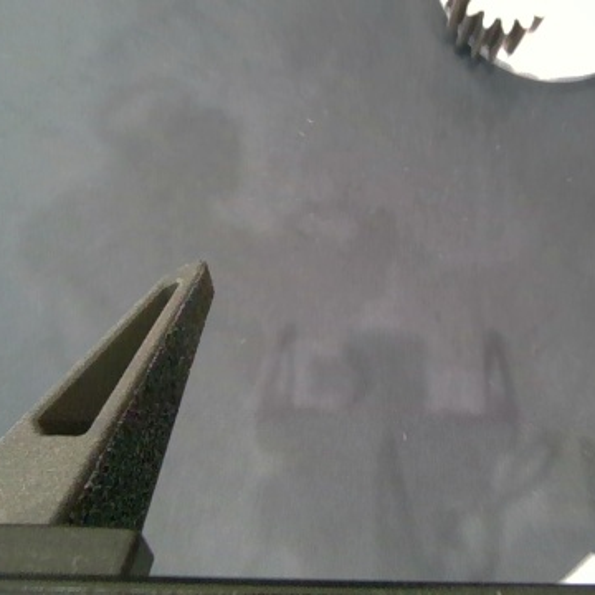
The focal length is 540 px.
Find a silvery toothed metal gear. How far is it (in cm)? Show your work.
Position in the image: (491, 23)
Endpoints: (450, 30), (533, 30)
Span in the image = 533 - 450 = 83 px
Actual span ≈ 4.3 cm
Depth = focal length × actual span / span in the image = 540 × 4.3 / 83 = 28.0 cm
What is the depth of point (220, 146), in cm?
27.7
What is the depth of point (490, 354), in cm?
28.1
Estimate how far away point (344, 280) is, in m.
0.28
